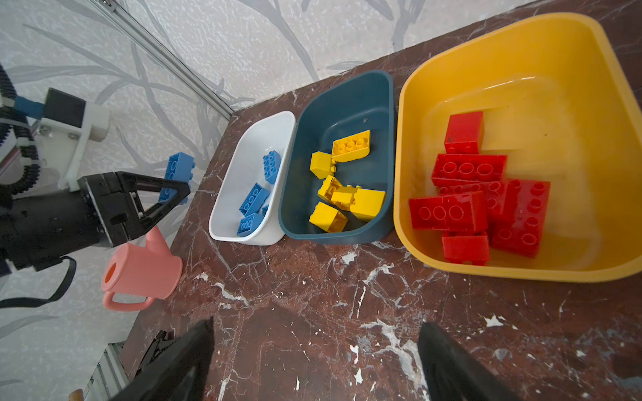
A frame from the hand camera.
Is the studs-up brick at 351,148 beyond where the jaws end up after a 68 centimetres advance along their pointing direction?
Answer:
no
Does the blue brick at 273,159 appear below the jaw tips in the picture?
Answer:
no
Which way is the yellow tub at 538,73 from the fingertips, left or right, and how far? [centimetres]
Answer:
25.6 centimetres to the right
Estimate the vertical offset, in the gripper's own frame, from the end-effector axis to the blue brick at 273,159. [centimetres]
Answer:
4.9 centimetres down
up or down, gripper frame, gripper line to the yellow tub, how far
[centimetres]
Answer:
9.5 centimetres up
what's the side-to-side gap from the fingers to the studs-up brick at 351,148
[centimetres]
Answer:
6.5 centimetres to the right
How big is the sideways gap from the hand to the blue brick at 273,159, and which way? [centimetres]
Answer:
7.6 centimetres to the left
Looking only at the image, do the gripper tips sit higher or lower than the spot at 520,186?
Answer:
lower
